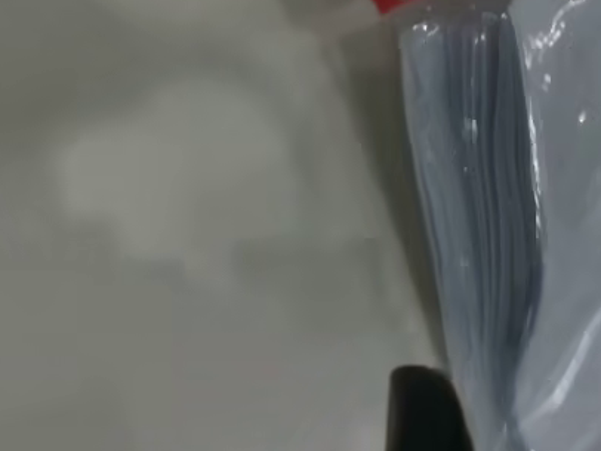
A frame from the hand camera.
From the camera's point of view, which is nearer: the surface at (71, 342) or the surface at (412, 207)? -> The surface at (71, 342), it seems.
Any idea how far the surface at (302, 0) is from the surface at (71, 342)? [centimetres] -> 9.6cm or so.
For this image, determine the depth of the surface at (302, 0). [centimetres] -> 21.6cm, roughly.
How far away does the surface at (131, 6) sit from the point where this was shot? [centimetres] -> Approximately 20.0cm.
